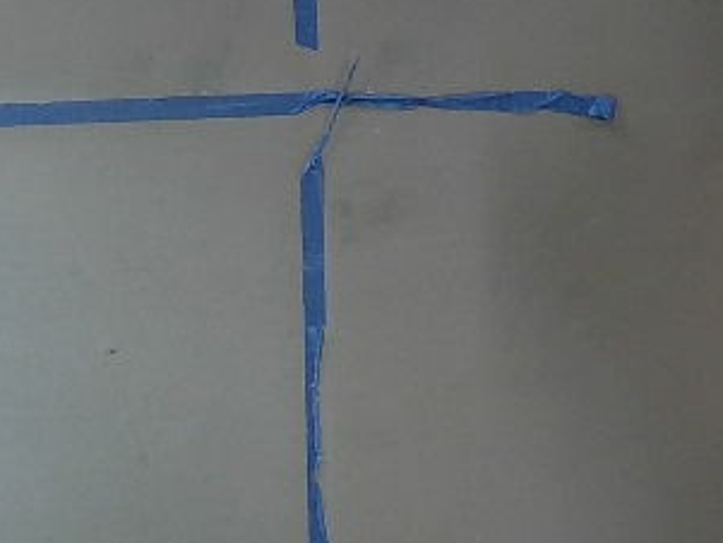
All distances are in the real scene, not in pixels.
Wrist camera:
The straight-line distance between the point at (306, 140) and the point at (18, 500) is 21.6cm.
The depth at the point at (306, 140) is 49.6cm.
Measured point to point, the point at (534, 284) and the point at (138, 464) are 20.2cm apart.
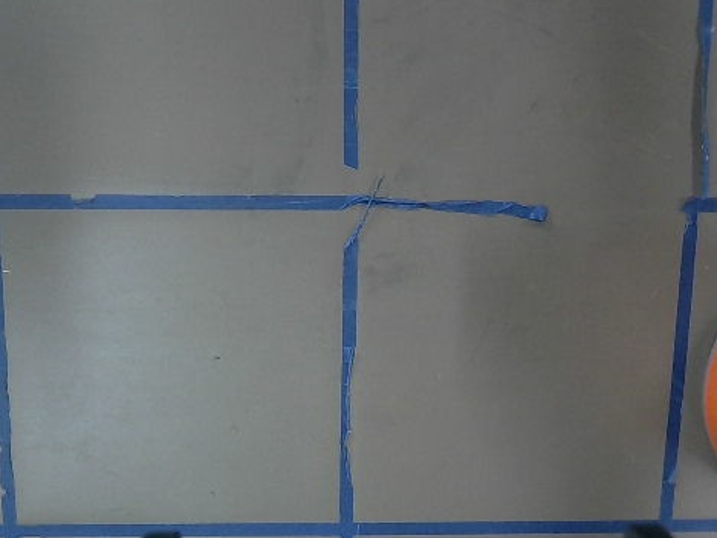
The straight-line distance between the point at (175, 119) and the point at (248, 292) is 12.7cm.
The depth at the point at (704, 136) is 49.7cm.
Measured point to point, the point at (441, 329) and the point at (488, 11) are 21.8cm apart.
